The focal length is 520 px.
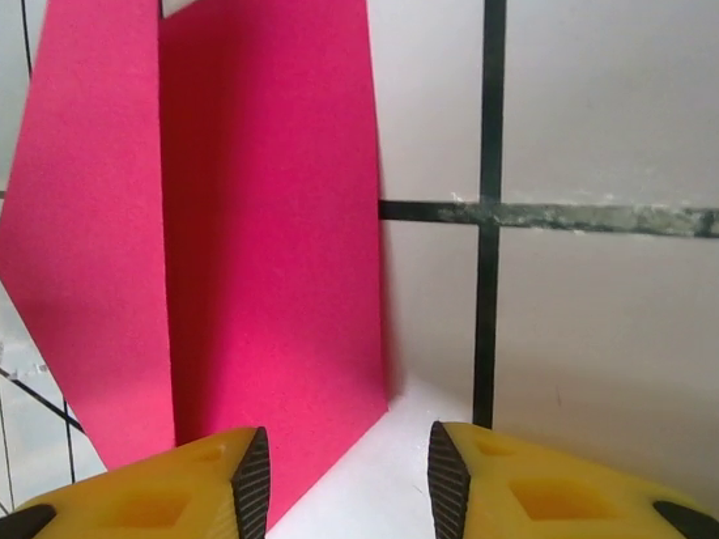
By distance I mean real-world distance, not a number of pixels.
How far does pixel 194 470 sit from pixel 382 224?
0.186 feet

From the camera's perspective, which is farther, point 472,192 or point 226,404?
point 226,404

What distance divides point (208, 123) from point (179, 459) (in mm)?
87

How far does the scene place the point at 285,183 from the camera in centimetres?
11.7

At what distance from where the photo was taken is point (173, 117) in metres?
0.141

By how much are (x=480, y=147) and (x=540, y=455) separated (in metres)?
0.050

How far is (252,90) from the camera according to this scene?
12.0 cm

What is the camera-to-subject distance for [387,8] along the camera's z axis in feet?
0.316

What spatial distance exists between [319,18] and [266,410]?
92 mm

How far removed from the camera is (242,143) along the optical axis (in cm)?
12.4

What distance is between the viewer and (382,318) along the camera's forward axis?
0.355 ft

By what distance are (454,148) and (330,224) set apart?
0.032 metres

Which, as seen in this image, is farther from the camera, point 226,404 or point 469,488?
point 226,404

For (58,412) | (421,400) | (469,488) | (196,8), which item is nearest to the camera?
(469,488)

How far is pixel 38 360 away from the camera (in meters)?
0.244

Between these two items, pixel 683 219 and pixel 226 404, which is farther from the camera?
pixel 226 404

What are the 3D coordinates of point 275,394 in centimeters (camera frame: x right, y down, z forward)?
(-2.1, 3.1, 12.8)

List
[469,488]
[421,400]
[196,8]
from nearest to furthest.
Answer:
[469,488], [421,400], [196,8]

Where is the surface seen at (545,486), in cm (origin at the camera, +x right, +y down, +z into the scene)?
(2.5, 3.0, 7.2)

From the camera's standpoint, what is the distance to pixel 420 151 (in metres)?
0.097

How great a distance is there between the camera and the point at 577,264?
0.082m

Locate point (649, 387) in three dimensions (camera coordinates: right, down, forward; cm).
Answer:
(4.3, 1.8, 7.9)

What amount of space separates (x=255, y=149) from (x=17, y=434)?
0.262 metres
